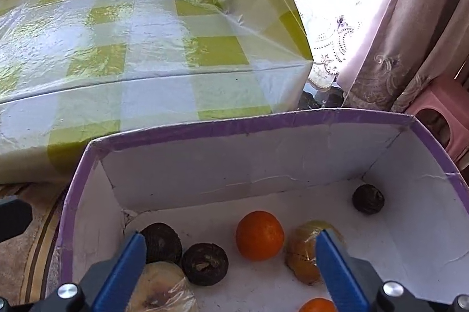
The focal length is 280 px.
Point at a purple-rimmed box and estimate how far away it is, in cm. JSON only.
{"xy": [299, 167], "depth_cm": 26.8}
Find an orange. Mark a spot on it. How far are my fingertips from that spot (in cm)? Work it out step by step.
Where the fingertips would meet: at (234, 240), depth ~ 12.9 cm
Orange: at (261, 234), depth ~ 23.1 cm
Ahead = object depth - fingertip depth = 23.1 - 12.9 = 10.2 cm
Right of the fingertips ~ 2.4 cm
Down from the fingertips ~ 2.3 cm
Straight-line distance = sqrt(ahead**2 + right**2 + down**2) = sqrt(10.2**2 + 2.4**2 + 2.3**2) = 10.7 cm
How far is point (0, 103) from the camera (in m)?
0.18
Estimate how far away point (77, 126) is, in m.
0.18
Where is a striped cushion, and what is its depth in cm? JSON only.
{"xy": [23, 271], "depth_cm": 12.6}
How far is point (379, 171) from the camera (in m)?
0.30
